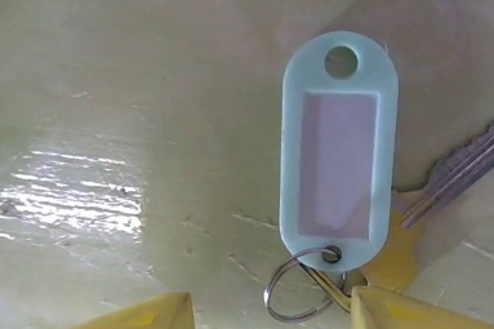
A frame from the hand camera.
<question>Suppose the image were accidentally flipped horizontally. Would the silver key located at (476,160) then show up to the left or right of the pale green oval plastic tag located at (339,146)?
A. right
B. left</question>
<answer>B.</answer>
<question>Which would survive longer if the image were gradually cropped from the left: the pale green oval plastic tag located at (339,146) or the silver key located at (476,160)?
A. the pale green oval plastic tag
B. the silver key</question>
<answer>B.</answer>
